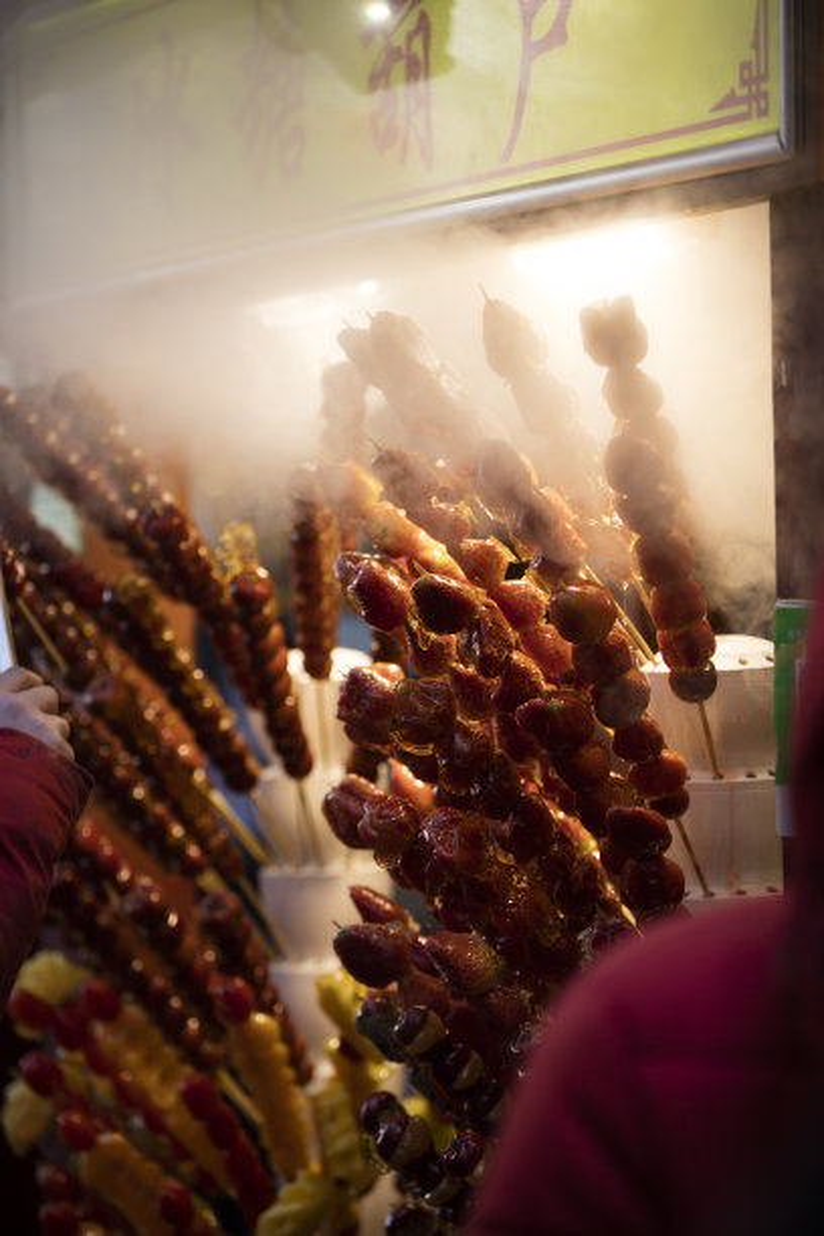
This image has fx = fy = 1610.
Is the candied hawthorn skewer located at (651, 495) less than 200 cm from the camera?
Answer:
Yes.
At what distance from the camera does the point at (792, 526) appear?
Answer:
Estimated at 91.1 cm.
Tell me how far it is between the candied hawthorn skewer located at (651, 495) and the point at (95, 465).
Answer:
Roughly 48.4 cm.
